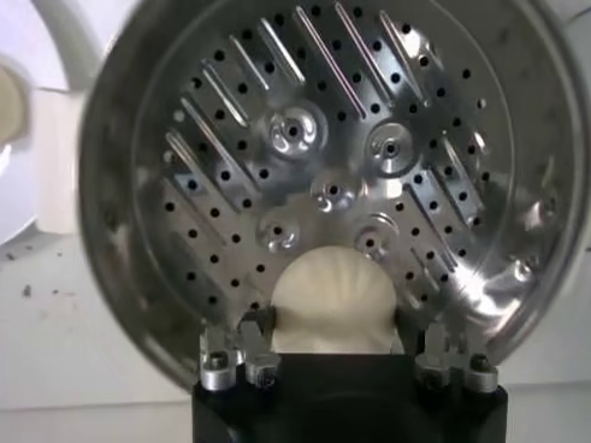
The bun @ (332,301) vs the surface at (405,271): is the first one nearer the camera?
yes

